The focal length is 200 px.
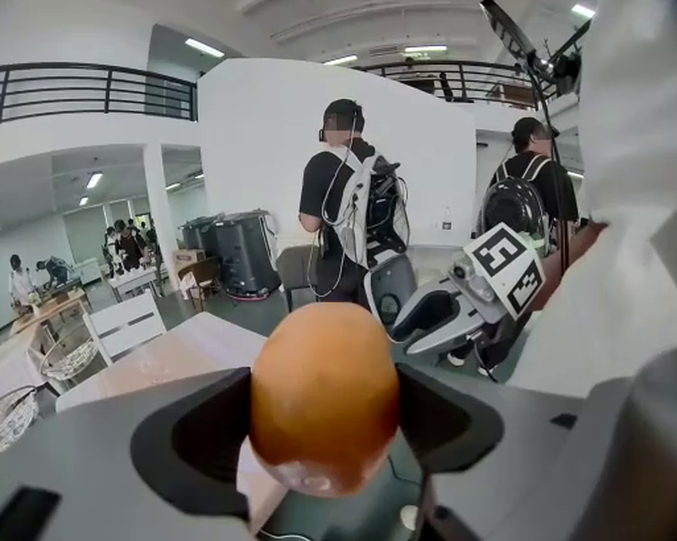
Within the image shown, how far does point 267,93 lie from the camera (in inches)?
83.30

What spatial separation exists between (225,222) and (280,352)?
8.065ft

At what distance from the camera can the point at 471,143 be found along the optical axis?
1662 mm

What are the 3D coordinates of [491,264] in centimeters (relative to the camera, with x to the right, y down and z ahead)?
(17.7, -0.7, 20.1)

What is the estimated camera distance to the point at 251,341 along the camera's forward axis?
614 millimetres

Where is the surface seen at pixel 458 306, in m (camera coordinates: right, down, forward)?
(0.151, 0.045, 0.230)

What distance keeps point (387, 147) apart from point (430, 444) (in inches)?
96.27

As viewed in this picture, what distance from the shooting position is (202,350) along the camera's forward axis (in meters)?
0.556

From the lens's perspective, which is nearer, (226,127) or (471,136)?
(471,136)

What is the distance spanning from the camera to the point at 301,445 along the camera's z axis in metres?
0.055

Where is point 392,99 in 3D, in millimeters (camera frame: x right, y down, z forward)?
(618, -1875, 1772)

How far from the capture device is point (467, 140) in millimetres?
1669

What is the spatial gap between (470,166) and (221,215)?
2827 millimetres

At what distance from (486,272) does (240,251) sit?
2406 millimetres

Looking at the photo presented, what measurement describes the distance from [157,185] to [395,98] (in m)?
3.418

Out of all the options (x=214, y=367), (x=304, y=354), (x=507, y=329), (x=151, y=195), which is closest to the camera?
(x=304, y=354)

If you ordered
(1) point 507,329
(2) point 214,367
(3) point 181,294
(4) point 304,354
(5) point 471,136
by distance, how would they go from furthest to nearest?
(3) point 181,294 → (5) point 471,136 → (2) point 214,367 → (1) point 507,329 → (4) point 304,354

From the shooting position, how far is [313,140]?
2208 millimetres

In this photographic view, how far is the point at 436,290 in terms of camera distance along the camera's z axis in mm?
261

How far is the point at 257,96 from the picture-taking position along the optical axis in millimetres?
2162

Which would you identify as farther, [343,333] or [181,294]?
[181,294]

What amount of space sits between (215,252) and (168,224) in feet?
3.632

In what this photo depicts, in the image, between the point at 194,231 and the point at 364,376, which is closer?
the point at 364,376
